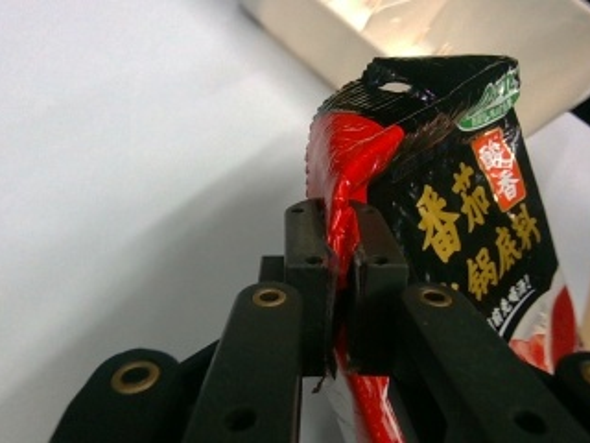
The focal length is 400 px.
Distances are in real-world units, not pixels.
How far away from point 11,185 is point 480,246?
19.6 cm

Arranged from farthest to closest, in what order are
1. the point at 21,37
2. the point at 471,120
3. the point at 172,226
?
1. the point at 21,37
2. the point at 172,226
3. the point at 471,120

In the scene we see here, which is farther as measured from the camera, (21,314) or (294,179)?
(294,179)

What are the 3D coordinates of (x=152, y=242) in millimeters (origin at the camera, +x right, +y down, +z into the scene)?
(-66, 10, 184)

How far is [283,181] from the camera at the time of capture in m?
0.228

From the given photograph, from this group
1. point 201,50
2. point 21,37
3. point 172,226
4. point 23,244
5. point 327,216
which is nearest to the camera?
point 327,216

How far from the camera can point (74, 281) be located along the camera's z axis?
0.165 meters

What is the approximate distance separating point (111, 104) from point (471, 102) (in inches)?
7.09

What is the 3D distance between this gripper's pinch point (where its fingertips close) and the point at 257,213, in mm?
103

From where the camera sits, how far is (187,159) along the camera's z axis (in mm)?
214

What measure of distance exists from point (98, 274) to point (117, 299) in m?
0.014

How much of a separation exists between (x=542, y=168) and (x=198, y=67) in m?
0.275

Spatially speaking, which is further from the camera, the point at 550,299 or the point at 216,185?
the point at 216,185

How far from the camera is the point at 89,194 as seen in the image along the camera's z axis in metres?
0.186

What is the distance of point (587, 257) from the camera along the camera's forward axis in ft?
0.930

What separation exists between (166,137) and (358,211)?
0.508 ft

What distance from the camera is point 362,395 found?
0.298 feet

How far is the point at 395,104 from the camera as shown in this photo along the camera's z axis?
12.0 cm

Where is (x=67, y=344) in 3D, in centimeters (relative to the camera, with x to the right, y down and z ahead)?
(-8.8, 4.7, 15.3)

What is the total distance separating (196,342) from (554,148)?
0.335 meters

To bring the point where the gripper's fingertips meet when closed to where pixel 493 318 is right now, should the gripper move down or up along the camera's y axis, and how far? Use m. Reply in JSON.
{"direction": "down", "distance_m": 0.026}

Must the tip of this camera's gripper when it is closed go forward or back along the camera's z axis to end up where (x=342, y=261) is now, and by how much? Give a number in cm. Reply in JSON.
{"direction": "back", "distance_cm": 2.5}

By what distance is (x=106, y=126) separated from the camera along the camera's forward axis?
20.8 cm

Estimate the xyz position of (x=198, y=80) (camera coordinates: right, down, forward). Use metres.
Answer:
(-0.060, -0.087, 0.246)

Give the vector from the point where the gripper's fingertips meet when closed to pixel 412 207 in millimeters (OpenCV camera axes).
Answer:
(26, -12, 5)

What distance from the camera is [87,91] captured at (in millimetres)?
215

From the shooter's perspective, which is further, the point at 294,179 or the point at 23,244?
the point at 294,179
